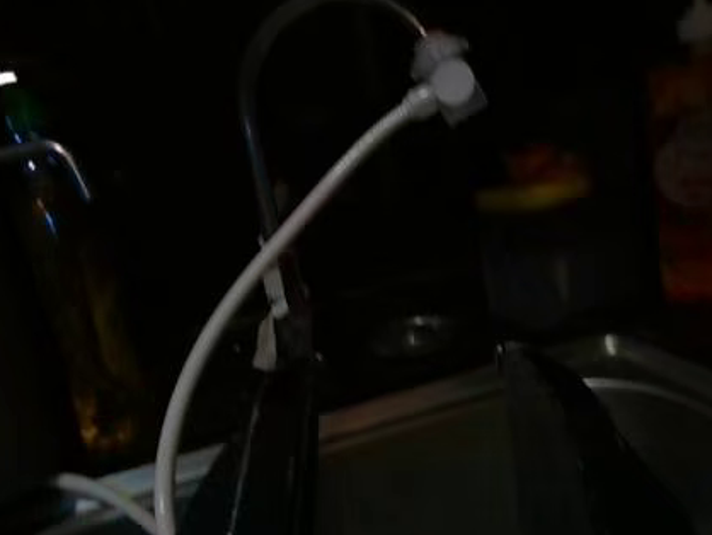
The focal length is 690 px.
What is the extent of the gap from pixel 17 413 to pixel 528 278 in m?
0.412

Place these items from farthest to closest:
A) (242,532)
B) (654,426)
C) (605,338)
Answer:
1. (605,338)
2. (654,426)
3. (242,532)

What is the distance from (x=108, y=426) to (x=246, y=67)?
0.965 feet

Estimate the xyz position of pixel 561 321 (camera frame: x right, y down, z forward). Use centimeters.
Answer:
(18.0, 4.7, 60.1)

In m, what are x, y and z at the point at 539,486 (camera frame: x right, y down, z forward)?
(0.023, 0.027, 0.085)

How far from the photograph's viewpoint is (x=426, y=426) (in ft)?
1.726

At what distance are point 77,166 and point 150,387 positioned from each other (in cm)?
22.9

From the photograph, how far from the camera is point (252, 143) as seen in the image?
52.7cm

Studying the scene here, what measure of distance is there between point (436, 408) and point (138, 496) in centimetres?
23.1

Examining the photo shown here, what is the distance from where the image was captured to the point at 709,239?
0.534m

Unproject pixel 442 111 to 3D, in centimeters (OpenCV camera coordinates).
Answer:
(5.8, -10.5, 46.5)

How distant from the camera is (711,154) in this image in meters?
0.519

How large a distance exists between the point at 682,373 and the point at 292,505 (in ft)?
1.629

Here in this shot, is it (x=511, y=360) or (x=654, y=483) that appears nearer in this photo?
(x=654, y=483)

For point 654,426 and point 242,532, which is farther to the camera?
point 654,426

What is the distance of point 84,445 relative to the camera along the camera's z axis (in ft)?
1.747

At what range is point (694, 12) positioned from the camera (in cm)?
51.8

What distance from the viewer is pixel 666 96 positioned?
0.532m

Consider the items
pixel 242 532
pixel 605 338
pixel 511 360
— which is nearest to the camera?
pixel 242 532

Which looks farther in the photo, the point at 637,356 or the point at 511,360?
the point at 637,356

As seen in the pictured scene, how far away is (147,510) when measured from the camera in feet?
1.626

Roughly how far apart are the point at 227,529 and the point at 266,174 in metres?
0.483

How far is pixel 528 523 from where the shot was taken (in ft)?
0.285
